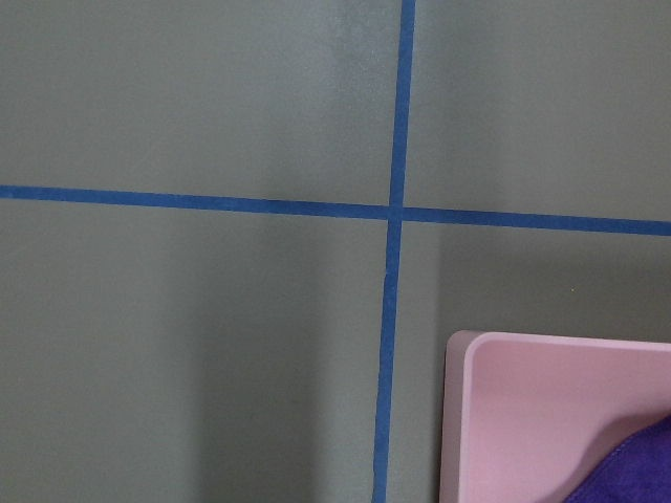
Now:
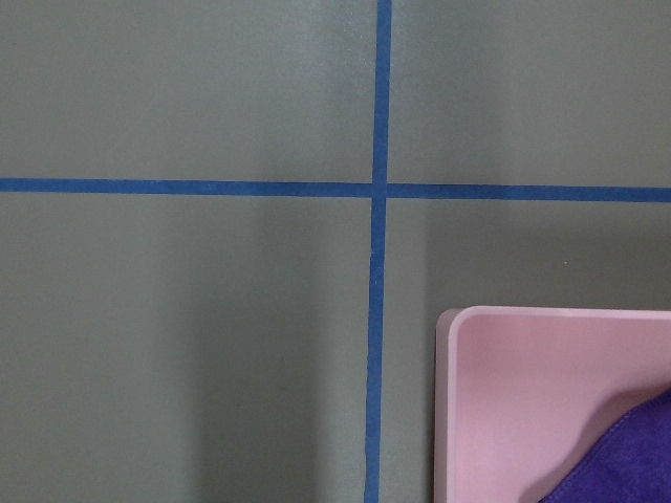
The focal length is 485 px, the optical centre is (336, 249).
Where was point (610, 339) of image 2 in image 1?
[613, 365]
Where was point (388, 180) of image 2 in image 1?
[404, 204]
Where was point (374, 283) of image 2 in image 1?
[387, 303]
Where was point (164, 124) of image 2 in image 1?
[189, 141]
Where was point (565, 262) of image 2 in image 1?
[572, 289]
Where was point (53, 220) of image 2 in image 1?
[78, 230]
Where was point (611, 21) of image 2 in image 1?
[622, 60]
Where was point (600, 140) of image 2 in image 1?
[608, 174]
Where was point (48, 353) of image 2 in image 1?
[67, 359]
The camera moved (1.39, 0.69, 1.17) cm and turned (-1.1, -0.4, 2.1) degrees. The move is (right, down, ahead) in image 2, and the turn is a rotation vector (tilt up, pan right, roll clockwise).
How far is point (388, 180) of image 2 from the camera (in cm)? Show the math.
Match in image 1: (404, 204)
Lens distortion: small
With the camera's turn undone = (404, 204) rotated by (1.1, 0.4, -2.1) degrees = (406, 192)
Parallax in x = 406 - 388 = 18 px
Pixels from centre = 406 - 336 = 70 px
Depth = (focal length · move right - pixels from centre · move ahead) / parallax = (485 · 1.39 - 70 · 1.17) / 18 = (674.15 - 81.9) / 18 = 592.25 / 18 = 32.9 cm
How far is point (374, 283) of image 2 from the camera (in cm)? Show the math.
Match in image 1: (387, 303)
Lens distortion: small
With the camera's turn undone = (387, 303) rotated by (1.1, 0.4, -2.1) degrees = (392, 292)
Parallax in x = 392 - 374 = 18 px
Pixels from centre = 392 - 336 = 56 px
Depth = (focal length · move right - pixels from centre · move ahead) / parallax = (485 · 1.39 - 56 · 1.17) / 18 = (674.15 - 65.52) / 18 = 608.63 / 18 = 33.8 cm
